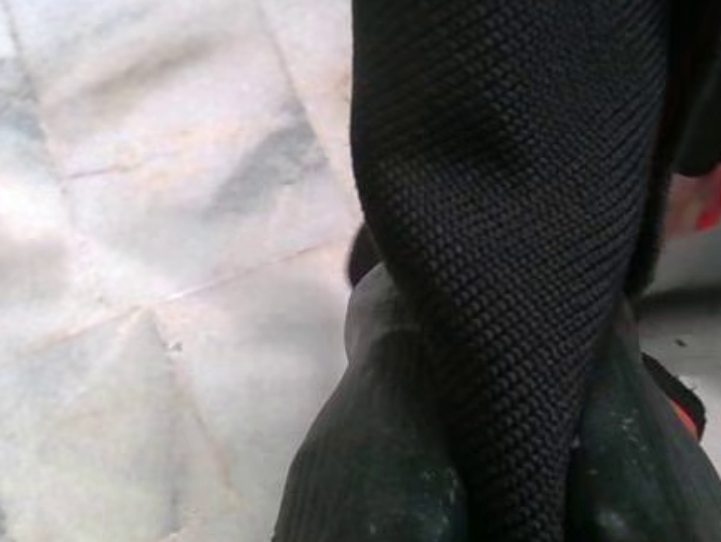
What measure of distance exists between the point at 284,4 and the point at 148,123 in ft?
0.894

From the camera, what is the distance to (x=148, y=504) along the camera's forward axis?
72.7 centimetres

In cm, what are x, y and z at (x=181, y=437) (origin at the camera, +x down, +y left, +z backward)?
(18.1, 19.3, -75.6)

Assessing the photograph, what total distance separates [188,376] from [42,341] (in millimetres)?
157

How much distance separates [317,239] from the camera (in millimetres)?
861

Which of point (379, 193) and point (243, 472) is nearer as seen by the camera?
point (379, 193)

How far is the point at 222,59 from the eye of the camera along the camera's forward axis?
93.2cm

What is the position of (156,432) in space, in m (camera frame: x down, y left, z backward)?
(0.175, 0.219, -0.754)

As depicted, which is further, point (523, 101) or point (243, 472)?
point (243, 472)

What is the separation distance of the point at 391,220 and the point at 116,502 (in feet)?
2.460

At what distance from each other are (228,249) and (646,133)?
80.1 centimetres

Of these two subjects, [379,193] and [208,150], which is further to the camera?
[208,150]

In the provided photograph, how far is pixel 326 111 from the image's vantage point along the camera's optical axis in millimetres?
932

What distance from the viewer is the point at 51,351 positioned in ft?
2.497

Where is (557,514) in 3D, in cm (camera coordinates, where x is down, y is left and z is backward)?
(2.1, -1.7, -5.6)

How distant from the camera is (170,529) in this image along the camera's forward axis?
723 mm

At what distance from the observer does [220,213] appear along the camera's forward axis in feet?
2.799

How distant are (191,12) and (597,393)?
3.258 ft

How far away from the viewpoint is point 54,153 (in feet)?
2.762

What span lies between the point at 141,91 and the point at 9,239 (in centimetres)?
24.6

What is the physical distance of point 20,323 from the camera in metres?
0.766
